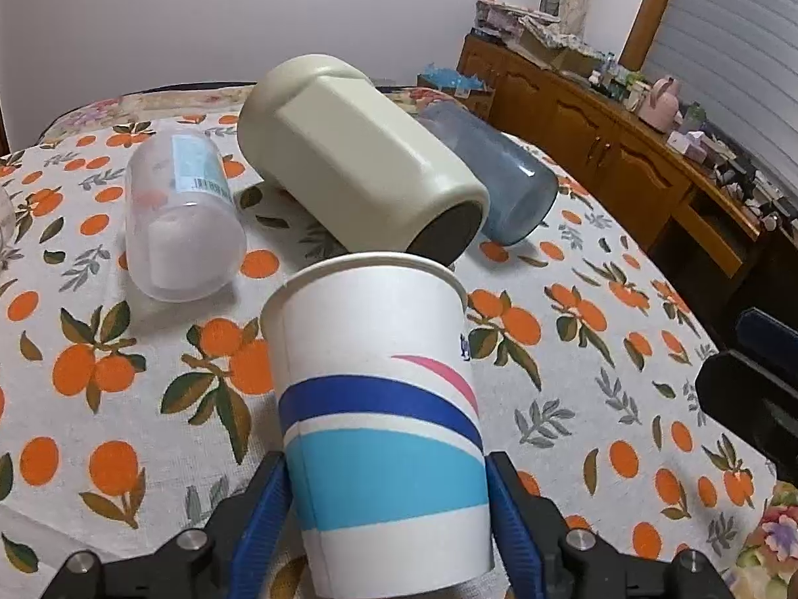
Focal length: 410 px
Farther one, the paper cup or the blue tumbler?
=> blue tumbler
the paper cup how wide
[cm] Number only.
=> 5.2
distance from camera to the tabletop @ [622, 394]? [cm] Number only.
=> 20.1
